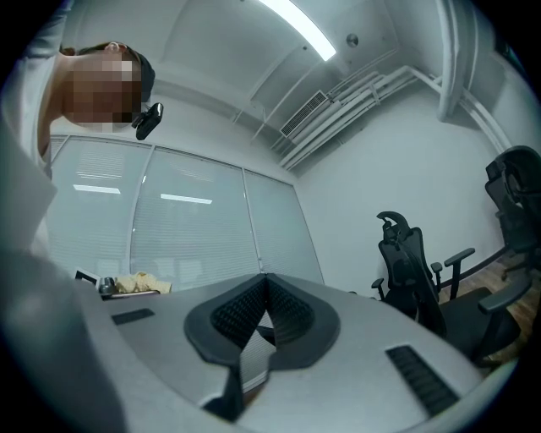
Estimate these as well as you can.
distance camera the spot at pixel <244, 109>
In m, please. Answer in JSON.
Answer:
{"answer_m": 1.76}
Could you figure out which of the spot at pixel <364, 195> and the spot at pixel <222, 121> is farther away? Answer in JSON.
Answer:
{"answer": "spot at pixel <222, 121>"}
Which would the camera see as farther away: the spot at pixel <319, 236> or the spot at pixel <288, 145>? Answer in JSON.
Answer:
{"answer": "spot at pixel <288, 145>"}
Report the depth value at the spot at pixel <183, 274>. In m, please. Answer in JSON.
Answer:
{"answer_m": 0.78}
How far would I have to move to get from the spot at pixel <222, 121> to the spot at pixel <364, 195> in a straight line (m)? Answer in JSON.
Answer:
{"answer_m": 2.65}
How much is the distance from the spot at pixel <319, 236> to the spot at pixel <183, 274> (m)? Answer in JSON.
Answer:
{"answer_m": 1.93}
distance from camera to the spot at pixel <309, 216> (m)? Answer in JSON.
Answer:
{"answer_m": 2.23}
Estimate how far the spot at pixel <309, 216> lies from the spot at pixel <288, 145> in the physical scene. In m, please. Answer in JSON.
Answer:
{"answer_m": 1.56}
